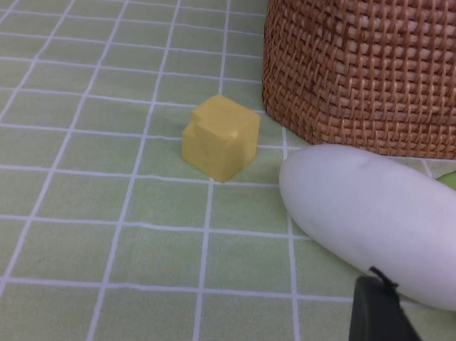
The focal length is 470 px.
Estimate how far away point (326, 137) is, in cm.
30.8
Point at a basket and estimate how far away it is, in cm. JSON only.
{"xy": [408, 75], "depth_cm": 27.6}
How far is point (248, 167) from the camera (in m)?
0.300
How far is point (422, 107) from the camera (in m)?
0.290
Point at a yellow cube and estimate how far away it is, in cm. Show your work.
Pixel: (221, 130)
Endpoints: (203, 172), (238, 104)
Span in the image = sqrt((238 - 203)^2 + (172 - 104)^2) = 76 px
Actual span ≈ 4.6 cm
Distance from the camera = focal length * actual span / span in the image = 470 * 4.6 / 76 = 28.4 cm
